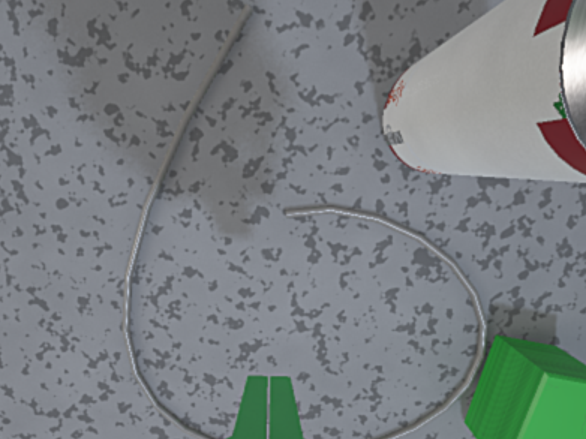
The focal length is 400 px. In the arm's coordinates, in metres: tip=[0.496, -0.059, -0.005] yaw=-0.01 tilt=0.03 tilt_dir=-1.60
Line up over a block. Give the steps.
Block: at (537, 409)
Where the gripper would land: (270, 302)
Offset right in the picture ≈ 0.123 m
Offset up in the picture ≈ -0.034 m
Picture right, in the arm's axes = (cos(yaw), sin(yaw)) = (cos(-0.01), sin(-0.01)) = (1.000, -0.010)
Picture up, in the arm's axes = (-sin(yaw), cos(yaw)) = (0.010, 1.000)
Move = offset right · picture right + offset up · picture up = 0.123 · (1.000, -0.010) + (-0.034) · (0.010, 1.000) = (0.123, -0.035) m
Goal = tip + move = (0.496, -0.059) + (0.123, -0.035) = (0.619, -0.094) m
Length of the move = √(0.123² + (-0.035)²) = 0.128 m
Lined up before the move (within 0.02 m)? 0.128 ≥ 0.02, so no
